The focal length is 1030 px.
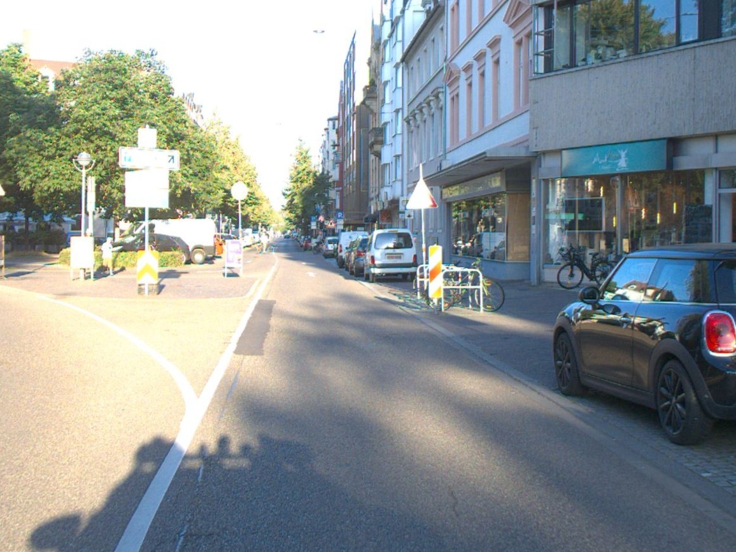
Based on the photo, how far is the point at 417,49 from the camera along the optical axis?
5728 centimetres

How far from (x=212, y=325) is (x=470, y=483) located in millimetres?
11366

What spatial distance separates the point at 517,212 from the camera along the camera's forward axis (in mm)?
34087

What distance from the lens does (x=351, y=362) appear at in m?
12.9

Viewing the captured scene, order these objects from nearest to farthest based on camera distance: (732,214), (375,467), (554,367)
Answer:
(375,467)
(554,367)
(732,214)

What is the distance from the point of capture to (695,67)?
23.9 m

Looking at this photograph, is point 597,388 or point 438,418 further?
point 597,388

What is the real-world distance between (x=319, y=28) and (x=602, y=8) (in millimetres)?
10996

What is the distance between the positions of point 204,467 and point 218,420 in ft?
5.61

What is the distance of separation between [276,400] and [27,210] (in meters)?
57.2

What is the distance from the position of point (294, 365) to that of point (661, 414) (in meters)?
4.84

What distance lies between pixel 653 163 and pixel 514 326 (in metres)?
9.10

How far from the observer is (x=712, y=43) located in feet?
76.9

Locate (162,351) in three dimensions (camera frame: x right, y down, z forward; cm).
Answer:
(-272, 96, 1356)

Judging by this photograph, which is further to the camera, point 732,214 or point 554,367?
point 732,214

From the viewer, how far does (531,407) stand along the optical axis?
9.55 metres

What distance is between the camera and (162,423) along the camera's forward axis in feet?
27.9

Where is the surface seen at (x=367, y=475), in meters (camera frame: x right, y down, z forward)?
(-0.01, 1.26, 6.89)

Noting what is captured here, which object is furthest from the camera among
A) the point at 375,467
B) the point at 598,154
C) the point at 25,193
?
the point at 25,193

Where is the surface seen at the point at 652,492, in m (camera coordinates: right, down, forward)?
(1.73, 1.26, 6.42)

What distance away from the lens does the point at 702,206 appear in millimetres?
24558

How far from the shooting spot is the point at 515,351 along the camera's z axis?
46.8 feet

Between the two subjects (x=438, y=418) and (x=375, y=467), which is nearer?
(x=375, y=467)
